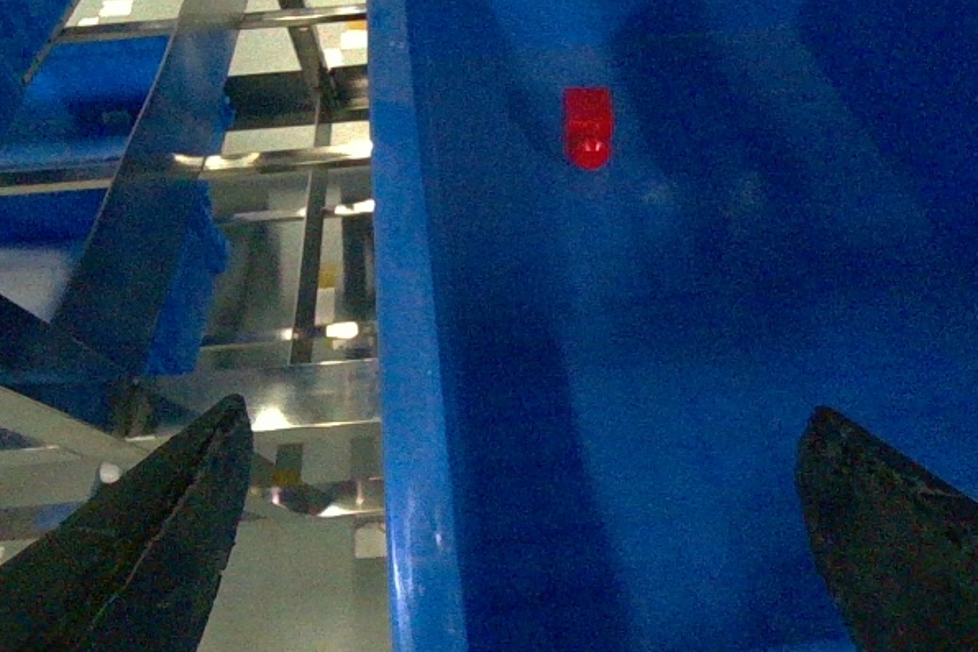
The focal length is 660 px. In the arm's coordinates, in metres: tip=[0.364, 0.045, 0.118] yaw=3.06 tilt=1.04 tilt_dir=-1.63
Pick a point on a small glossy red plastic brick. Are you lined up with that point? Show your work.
Small glossy red plastic brick: at (586, 105)
Going straight down, the gripper lands at: (505, 567)
Error right in the picture ≈ 0.062 m
Error up in the picture ≈ 0.298 m
Picture right, in the arm's axes = (cos(yaw), sin(yaw)) = (cos(3.06), sin(3.06)) = (-0.997, 0.082)
Picture up, in the arm's axes = (-sin(yaw), cos(yaw)) = (-0.082, -0.997)
Move = error right · picture right + error up · picture up = 0.062 · (-0.997, 0.082) + 0.298 · (-0.082, -0.997) = (-0.086, -0.292) m
New position = tip + move = (0.364, 0.045) + (-0.086, -0.292) = (0.278, -0.247) m
Length of the move = √((-0.086)² + (-0.292)²) = 0.304 m
Lined up (within 0.02 m)? 0.304 ≥ 0.02, so no
